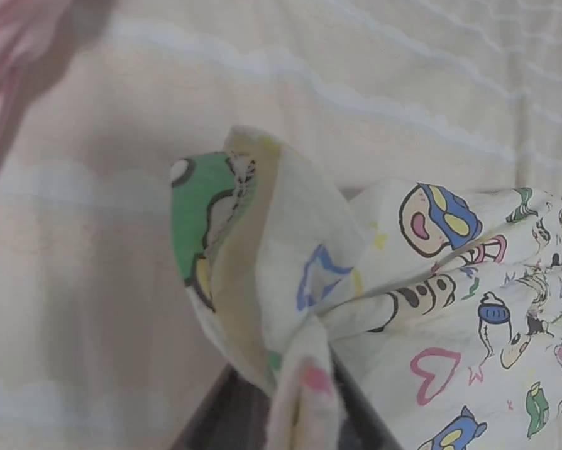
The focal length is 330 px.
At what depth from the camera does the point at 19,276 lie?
3.69 inches

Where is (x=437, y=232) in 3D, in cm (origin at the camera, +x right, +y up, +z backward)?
(7.7, -0.5, -15.3)

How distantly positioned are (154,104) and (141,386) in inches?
4.22

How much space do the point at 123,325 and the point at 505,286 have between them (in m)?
0.19

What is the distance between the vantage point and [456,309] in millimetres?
147

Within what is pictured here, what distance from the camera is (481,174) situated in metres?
0.23

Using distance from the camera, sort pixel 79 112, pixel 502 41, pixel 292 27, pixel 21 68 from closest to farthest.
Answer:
pixel 21 68, pixel 79 112, pixel 292 27, pixel 502 41

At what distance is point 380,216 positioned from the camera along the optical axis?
140 mm

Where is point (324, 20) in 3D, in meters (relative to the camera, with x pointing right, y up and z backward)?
(0.028, 0.127, -0.178)

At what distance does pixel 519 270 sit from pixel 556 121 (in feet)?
1.10

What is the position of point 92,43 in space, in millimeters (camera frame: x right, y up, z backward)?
(-81, 73, -112)

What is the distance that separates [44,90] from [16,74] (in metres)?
0.02

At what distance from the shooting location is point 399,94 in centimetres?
19.7

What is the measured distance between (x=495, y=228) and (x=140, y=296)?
0.19 m

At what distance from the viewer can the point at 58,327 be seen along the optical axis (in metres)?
0.10

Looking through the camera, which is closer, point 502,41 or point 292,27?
point 292,27

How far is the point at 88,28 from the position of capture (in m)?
0.11

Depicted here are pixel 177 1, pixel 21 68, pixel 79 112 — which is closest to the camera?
pixel 21 68

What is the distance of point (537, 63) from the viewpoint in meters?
0.36

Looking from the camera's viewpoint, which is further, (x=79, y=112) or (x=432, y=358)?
(x=432, y=358)

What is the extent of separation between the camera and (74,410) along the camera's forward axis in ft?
0.31

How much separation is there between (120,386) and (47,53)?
0.13 metres

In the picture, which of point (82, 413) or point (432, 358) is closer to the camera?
point (82, 413)
